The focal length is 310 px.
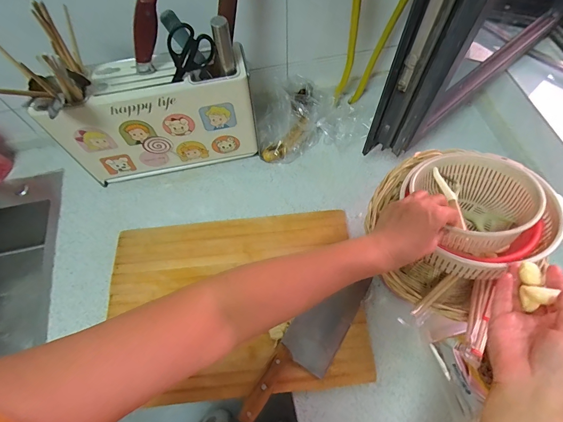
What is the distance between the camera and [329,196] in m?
0.675

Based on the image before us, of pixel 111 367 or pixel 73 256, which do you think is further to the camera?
pixel 73 256

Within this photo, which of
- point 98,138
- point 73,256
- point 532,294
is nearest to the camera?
point 532,294

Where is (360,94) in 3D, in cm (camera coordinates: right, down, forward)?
(19.5, -28.8, 77.4)

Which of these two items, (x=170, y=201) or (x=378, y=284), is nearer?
(x=378, y=284)

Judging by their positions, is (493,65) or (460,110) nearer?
(493,65)

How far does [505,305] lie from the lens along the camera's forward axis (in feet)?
1.096

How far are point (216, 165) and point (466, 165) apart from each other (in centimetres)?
49.1

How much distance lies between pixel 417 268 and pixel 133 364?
45.2 cm

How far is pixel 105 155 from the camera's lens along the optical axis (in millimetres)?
597

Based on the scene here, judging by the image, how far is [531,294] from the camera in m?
0.330

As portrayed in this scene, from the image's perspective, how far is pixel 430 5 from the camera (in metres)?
0.348

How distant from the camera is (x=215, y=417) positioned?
1123 millimetres

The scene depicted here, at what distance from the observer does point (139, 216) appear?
0.672m

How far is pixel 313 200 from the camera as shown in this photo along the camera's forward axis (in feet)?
2.211

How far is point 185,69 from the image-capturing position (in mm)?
498

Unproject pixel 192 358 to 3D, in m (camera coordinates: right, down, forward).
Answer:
(-0.076, 0.126, 0.269)

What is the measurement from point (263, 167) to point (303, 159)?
0.310 feet

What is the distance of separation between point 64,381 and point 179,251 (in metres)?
0.427

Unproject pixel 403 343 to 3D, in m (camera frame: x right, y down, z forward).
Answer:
(0.213, 0.233, 0.550)

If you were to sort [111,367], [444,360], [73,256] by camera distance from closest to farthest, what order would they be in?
1. [111,367]
2. [444,360]
3. [73,256]

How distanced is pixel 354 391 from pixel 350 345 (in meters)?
0.073

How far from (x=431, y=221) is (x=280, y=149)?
403 millimetres
